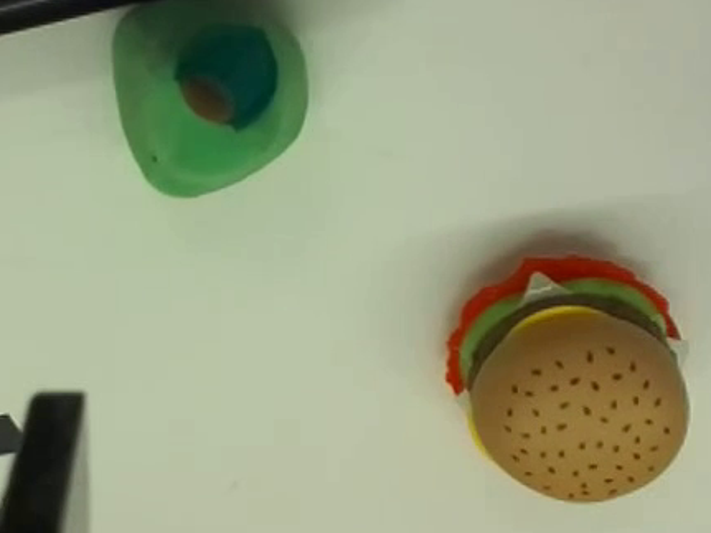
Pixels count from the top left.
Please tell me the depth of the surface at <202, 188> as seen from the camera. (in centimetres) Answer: 37.7
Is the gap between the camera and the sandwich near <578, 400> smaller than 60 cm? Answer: Yep.
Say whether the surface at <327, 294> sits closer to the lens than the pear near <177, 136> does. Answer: Nope.
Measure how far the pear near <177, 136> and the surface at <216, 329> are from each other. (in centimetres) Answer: 12.2
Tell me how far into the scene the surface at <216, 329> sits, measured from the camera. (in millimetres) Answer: 453
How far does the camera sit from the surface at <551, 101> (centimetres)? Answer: 41.6
